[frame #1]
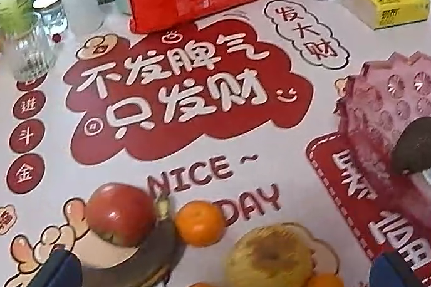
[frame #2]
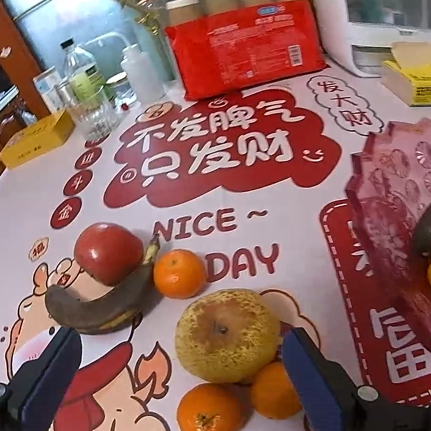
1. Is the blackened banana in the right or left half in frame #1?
Left.
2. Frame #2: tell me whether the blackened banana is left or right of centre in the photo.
Left.
